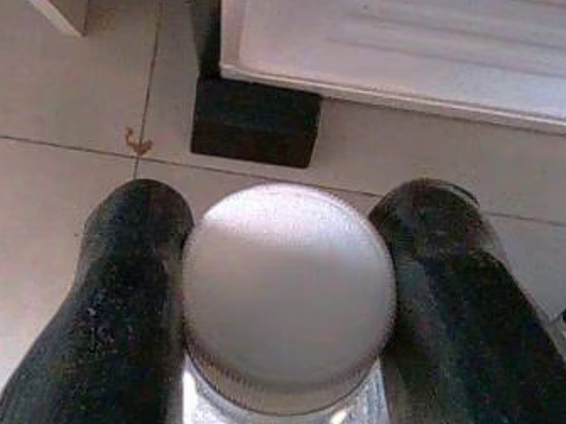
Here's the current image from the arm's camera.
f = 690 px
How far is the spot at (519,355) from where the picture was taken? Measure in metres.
~0.065m.
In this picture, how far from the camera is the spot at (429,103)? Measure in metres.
~0.590m.
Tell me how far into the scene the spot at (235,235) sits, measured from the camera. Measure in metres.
~0.086m.
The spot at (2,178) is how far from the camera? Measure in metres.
~0.637m.
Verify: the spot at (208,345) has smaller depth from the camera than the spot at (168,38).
Yes.
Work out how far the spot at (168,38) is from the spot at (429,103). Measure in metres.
~0.252m.
